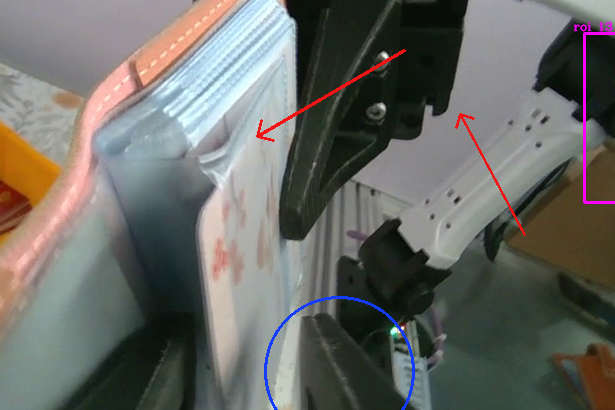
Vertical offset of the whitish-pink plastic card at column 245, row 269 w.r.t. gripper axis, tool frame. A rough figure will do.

up: 16 mm

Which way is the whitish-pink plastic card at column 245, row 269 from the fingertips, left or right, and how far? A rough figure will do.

left: 1 mm

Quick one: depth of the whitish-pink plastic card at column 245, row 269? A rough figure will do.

approximately 90 mm

